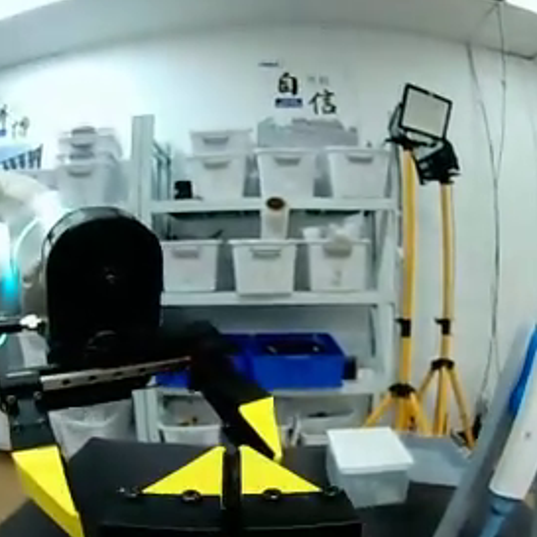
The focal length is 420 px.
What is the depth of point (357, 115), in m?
2.225
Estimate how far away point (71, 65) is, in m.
2.348
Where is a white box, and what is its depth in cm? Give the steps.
Position in the image: (262, 262)
Edges: (235, 267), (294, 267)
Size in pixels = 294 - 235 = 59 px
Actual size ≈ 25.0 cm
Depth = focal length × actual size / size in pixels = 420 × 25.0 / 59 = 178.0 cm
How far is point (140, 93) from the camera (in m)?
2.327
